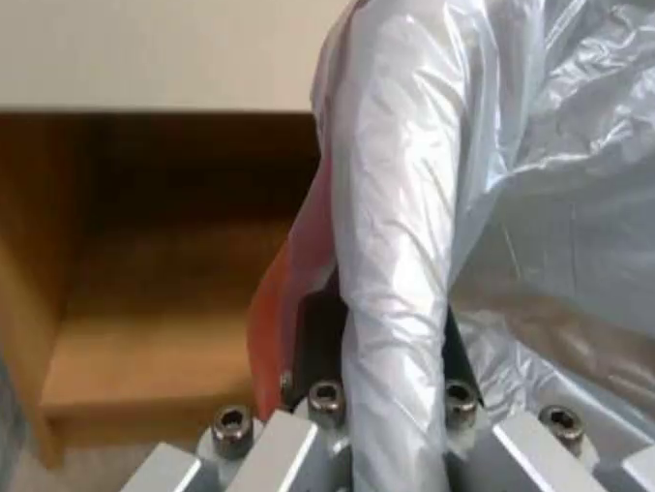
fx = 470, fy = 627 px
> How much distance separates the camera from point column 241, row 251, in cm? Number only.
53.0
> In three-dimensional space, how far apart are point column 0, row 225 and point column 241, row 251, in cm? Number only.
23.7
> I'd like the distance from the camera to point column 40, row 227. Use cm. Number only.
40.4
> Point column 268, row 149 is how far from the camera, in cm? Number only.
63.1
